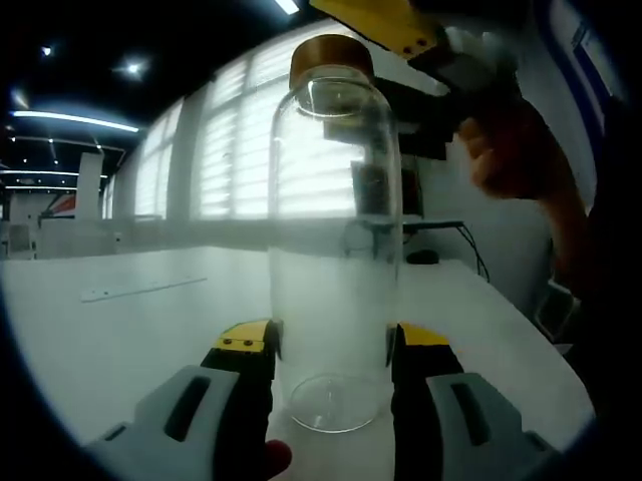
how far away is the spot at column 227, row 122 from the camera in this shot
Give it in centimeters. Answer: About 165.4 centimeters.
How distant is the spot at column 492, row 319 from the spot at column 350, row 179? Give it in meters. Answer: Best guess: 0.255 meters.
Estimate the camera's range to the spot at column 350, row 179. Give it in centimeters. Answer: Around 7.8 centimeters.
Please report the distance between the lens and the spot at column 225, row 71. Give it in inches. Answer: 68.8 inches from the camera.
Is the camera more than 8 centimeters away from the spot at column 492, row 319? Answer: Yes.
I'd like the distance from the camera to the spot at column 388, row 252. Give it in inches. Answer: That's 3.3 inches.
